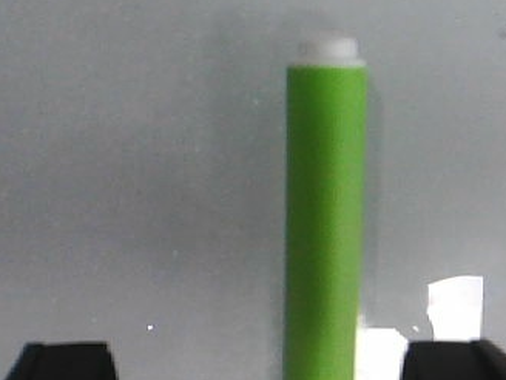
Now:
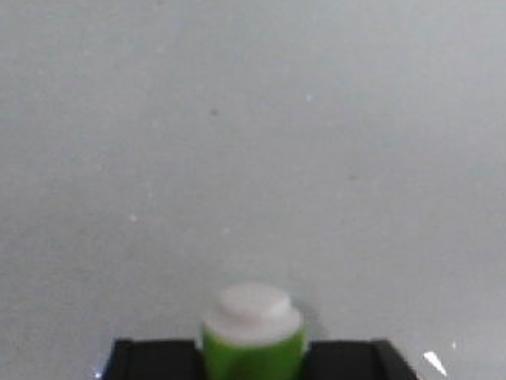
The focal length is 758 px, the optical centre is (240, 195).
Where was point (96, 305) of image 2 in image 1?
[149, 76]
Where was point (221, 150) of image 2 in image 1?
out of view
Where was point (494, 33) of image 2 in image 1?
out of view
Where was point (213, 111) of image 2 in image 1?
out of view
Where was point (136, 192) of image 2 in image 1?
out of view
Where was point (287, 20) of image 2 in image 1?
out of view
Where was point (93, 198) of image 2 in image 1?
out of view
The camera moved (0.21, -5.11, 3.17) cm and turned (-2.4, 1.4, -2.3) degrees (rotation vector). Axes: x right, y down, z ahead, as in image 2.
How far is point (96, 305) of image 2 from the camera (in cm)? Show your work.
Match in image 1: (149, 76)
Lens distortion: small
Corrected for the turn = (149, 76) rotated by (2.4, -1.4, 2.3) degrees = (135, 39)
Disparity in y = 39 - 305 = -266 px
Pixels from centre = 39 - 195 = -156 px
Depth = (focal length * move down - pixels from centre * move ahead) / disparity = (758 * (-5.11) - (-156) * 3.17) / (-266) = (-3873.38 - (-494.52)) / (-266) = -3378.86 / (-266) = 12.7 cm
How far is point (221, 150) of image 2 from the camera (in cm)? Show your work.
Match in image 1: out of view, so can't triangulate
Estimated depth ≈ 12.2 cm
